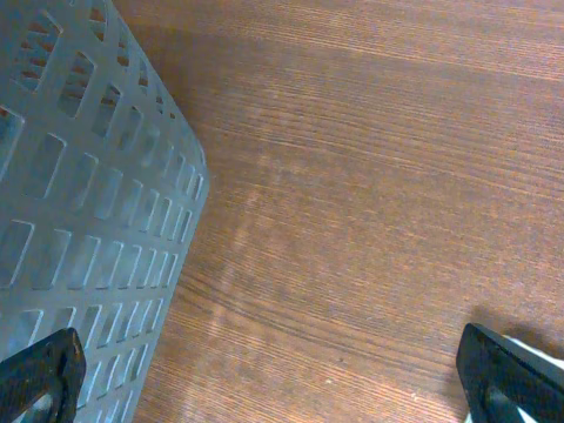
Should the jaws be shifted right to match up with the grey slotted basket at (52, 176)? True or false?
false
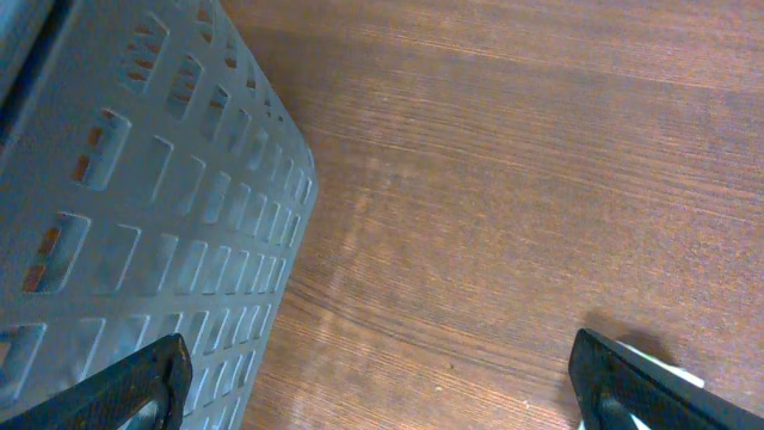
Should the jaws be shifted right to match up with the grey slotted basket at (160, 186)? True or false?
false
